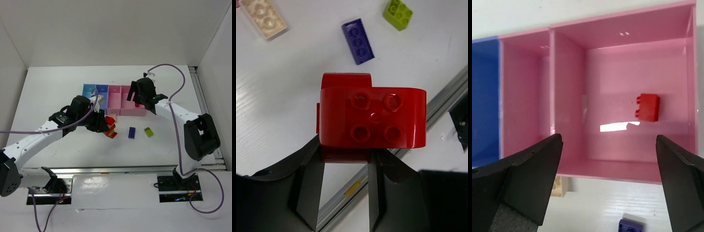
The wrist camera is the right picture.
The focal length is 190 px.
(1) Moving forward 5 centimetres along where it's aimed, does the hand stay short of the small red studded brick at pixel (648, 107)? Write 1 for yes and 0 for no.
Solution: 1
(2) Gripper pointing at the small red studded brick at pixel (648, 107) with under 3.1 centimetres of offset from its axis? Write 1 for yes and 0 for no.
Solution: 0
